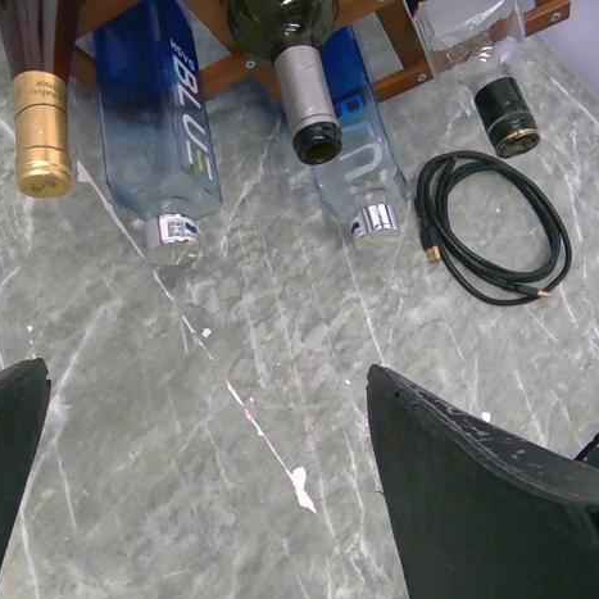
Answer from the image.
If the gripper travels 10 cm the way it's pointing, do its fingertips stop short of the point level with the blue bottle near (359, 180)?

Yes

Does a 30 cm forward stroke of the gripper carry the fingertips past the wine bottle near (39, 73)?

Yes

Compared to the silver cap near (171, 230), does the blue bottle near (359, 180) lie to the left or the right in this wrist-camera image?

Right

